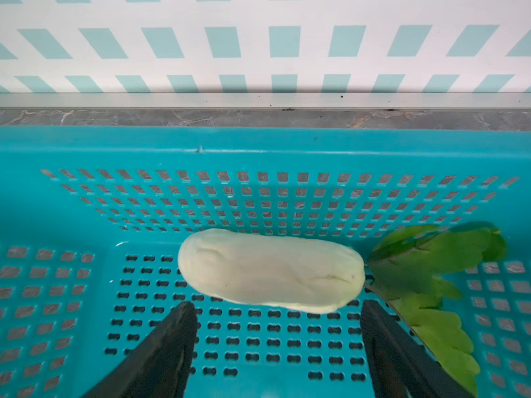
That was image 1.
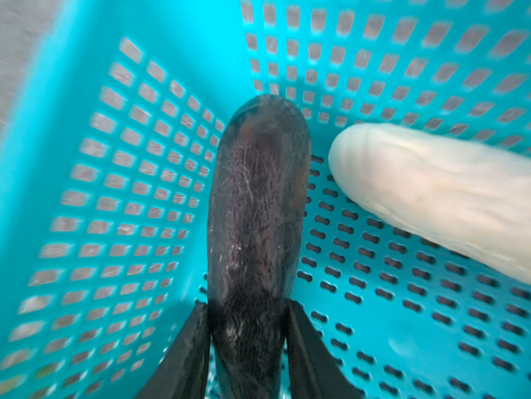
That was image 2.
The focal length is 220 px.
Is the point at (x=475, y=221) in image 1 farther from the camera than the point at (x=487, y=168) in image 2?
yes
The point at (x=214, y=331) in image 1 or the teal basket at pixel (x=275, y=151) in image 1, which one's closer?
the teal basket at pixel (x=275, y=151) in image 1
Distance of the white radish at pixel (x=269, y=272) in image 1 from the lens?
approximately 138 mm
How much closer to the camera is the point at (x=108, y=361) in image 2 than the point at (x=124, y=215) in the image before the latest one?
44 mm
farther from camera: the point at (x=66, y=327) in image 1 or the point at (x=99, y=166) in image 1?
the point at (x=66, y=327) in image 1
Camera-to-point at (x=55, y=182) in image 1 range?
approximately 135 mm
